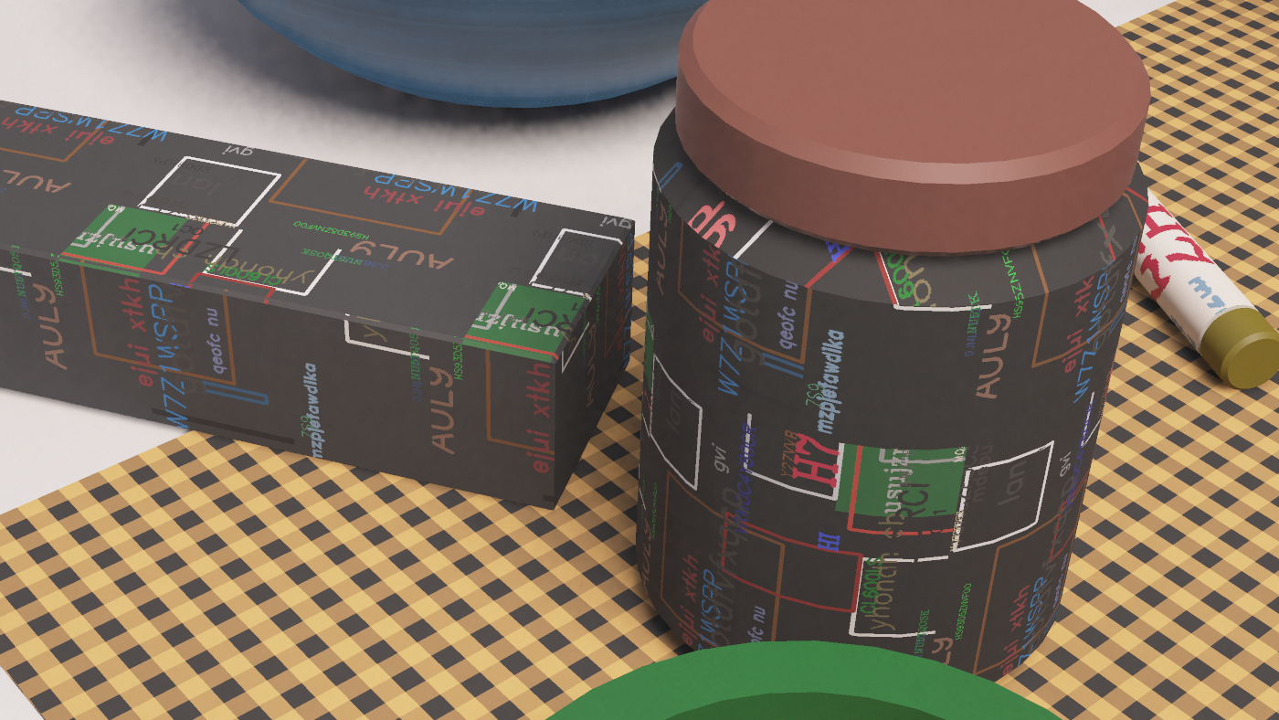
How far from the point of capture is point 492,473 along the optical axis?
36.5 centimetres

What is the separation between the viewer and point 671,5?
43.0cm

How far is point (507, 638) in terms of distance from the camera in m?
0.340

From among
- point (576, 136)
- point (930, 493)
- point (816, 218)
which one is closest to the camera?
point (816, 218)

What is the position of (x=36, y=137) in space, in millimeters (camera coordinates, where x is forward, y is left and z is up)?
(399, 122, 45)

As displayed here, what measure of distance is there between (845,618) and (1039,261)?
0.221 feet

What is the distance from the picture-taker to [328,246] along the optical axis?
0.371 meters

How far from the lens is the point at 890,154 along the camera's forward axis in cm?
26.7

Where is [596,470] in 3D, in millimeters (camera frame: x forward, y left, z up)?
(377, 8, -21)

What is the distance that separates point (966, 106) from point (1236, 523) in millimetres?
132

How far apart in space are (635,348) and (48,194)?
0.394ft

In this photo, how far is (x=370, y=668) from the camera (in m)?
0.333

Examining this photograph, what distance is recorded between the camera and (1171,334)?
0.419 meters

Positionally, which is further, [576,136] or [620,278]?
[576,136]

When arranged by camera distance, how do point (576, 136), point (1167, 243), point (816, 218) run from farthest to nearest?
point (576, 136), point (1167, 243), point (816, 218)

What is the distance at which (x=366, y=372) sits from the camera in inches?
14.15

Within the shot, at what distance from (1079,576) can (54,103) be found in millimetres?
275

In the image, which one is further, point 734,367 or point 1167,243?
point 1167,243

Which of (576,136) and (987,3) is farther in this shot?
(576,136)

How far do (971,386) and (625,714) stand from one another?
6.9 cm

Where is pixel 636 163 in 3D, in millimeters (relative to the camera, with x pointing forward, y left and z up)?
(470, 1, 47)

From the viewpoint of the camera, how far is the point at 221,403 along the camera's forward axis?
0.374 m

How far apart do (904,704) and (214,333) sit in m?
0.160
